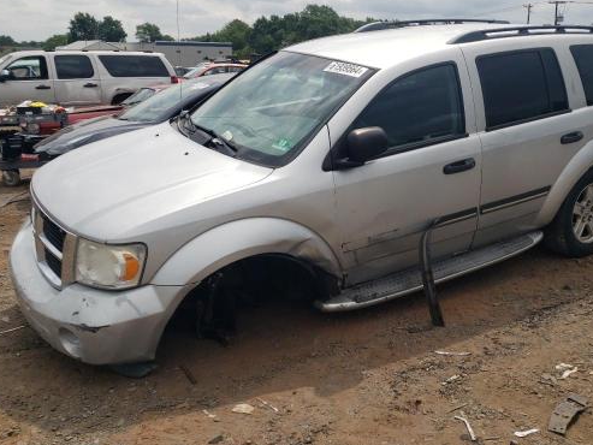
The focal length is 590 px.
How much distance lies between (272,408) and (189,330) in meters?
0.92

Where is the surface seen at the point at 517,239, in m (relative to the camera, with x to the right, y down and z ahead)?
(1.70, 0.13, 4.43)

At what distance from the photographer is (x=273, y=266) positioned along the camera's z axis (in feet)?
12.2

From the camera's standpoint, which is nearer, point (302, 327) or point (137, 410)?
point (137, 410)

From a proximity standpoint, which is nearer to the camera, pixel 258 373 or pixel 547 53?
pixel 258 373

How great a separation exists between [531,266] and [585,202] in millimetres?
688

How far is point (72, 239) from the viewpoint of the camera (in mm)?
3152

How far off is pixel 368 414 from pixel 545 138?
2.48m

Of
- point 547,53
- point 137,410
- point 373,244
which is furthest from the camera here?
point 547,53

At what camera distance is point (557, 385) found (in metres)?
3.21

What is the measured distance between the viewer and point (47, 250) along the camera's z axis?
348cm

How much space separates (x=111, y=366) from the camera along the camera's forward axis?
133 inches

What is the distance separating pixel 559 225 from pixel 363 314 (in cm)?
187

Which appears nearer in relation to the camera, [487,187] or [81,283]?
[81,283]

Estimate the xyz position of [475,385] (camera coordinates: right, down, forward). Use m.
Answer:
(0.99, 0.90, 3.24)

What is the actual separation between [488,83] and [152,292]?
2.65 meters

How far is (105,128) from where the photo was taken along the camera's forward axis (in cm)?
719

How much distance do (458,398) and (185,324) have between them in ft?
5.64

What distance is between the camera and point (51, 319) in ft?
10.3

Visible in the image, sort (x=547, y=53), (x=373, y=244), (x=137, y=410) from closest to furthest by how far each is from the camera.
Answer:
(x=137, y=410) < (x=373, y=244) < (x=547, y=53)

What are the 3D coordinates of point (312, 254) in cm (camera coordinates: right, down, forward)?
(9, 19, 345)

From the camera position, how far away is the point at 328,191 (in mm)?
3418

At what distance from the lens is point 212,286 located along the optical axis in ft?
11.0
